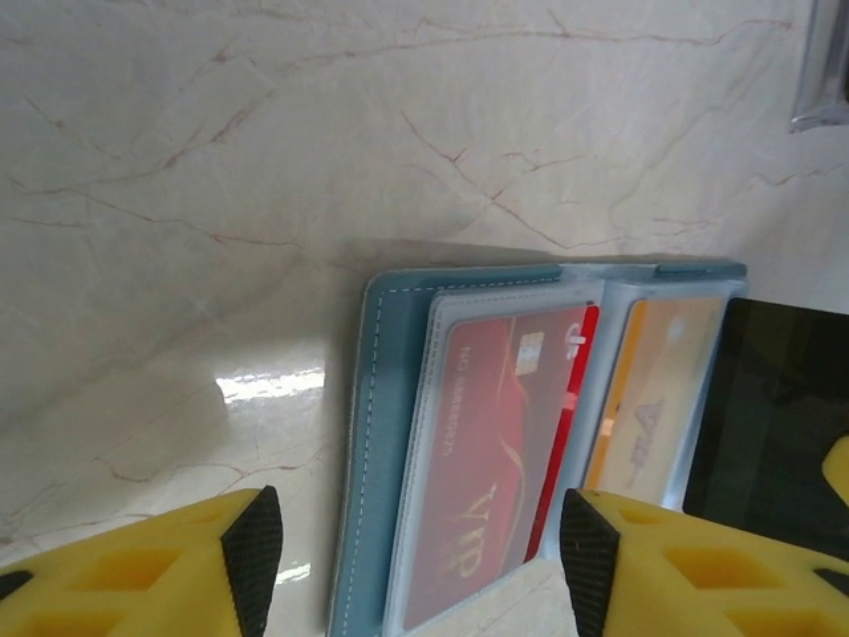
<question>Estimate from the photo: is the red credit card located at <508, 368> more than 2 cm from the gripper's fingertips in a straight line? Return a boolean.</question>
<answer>true</answer>
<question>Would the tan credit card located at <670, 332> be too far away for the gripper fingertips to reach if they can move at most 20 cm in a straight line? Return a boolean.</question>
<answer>false</answer>
